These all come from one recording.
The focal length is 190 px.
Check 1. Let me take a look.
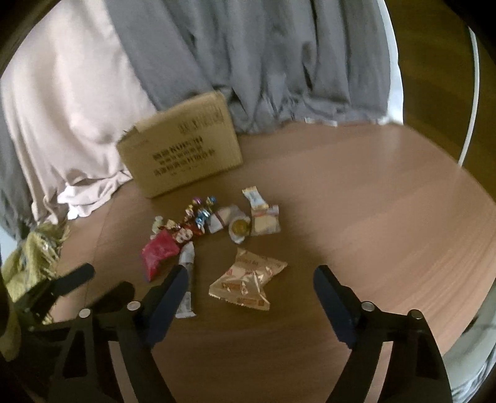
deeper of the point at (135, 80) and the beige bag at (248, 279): The point at (135, 80).
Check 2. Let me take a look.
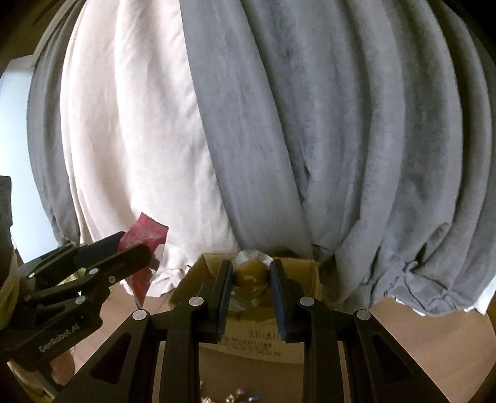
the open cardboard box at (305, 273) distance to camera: 33 centimeters.
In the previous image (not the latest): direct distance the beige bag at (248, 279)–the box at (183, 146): 27 centimeters.
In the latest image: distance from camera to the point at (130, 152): 28 centimeters.
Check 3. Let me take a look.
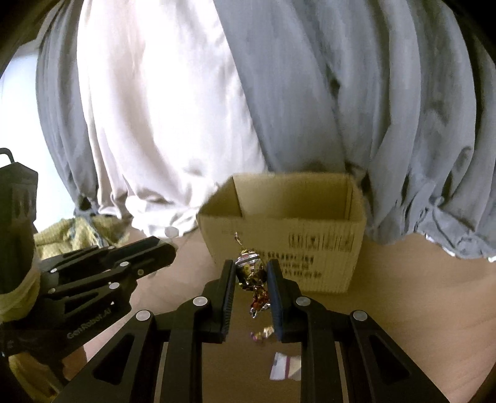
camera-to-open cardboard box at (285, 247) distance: 25 centimeters.
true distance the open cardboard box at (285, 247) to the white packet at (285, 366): 17 centimeters.
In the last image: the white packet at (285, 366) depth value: 19 centimeters.
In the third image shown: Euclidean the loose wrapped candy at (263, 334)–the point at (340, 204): 26 centimeters.
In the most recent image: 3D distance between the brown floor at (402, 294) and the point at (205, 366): 34 centimeters.
